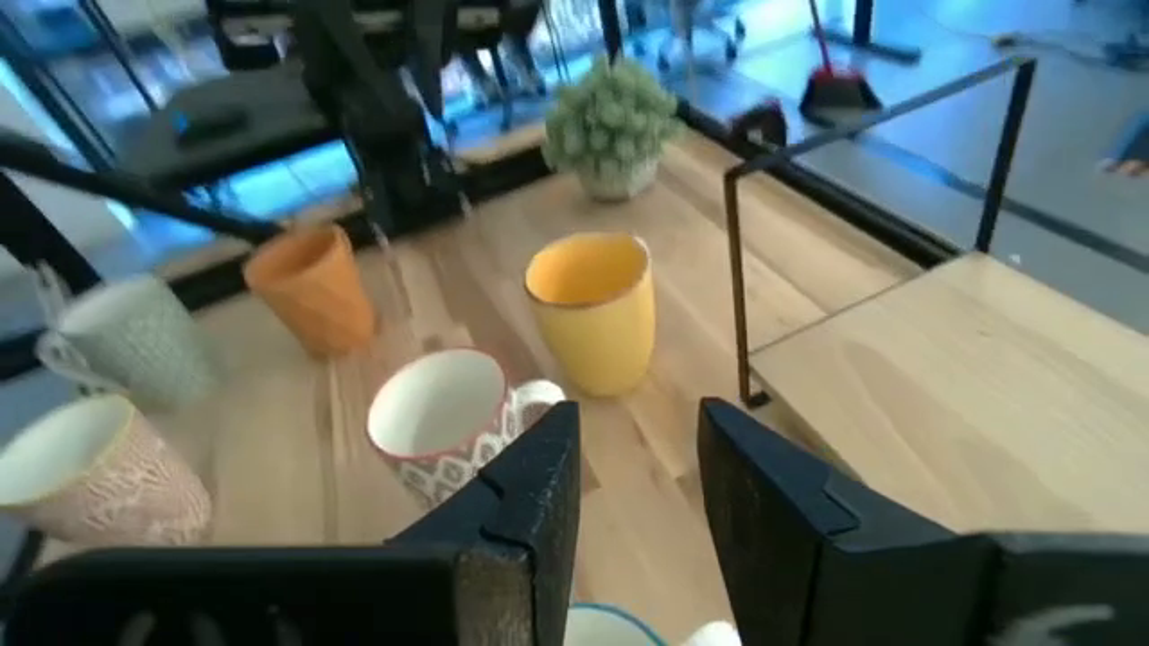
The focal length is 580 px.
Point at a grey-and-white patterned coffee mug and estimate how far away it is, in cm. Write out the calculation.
Location: (121, 343)
Edge pixels: (91, 292), (152, 406)
Span in the image = sqrt((152 - 91)^2 + (406 - 292)^2) = 129 px
Actual span: about 11.3 cm
Depth = focal length * actual span / span in the image = 580 * 11.3 / 129 = 50.8 cm
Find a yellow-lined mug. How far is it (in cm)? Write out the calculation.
Location: (587, 271)
Edge pixels: (585, 233), (597, 396)
Span in the image = sqrt((597 - 585)^2 + (396 - 233)^2) = 163 px
Actual span: about 12.1 cm
Depth = focal length * actual span / span in the image = 580 * 12.1 / 163 = 43.1 cm
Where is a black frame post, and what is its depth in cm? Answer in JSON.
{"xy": [772, 160], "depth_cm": 30.4}
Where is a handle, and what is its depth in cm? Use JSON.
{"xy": [58, 356], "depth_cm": 49.4}
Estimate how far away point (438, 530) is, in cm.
6.1
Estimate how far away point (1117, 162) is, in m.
1.879
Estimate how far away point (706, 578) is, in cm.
32.8
